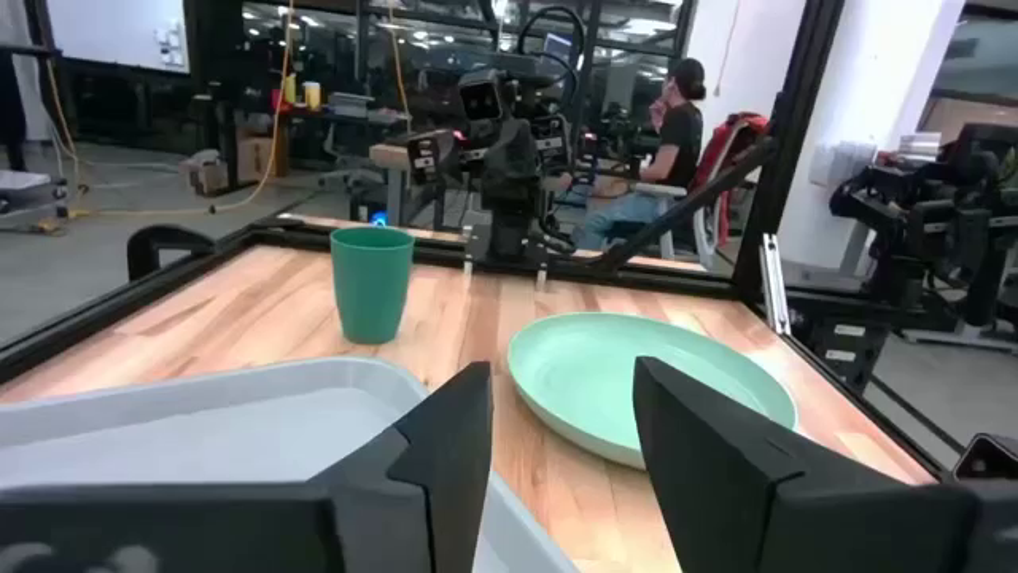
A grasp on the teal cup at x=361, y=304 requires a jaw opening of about 0.067 meters.
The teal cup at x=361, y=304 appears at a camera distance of 0.483 meters.
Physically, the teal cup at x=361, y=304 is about 0.116 meters in length.
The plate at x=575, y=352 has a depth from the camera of 0.524 meters.
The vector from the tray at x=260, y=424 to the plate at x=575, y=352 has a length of 0.292 meters.
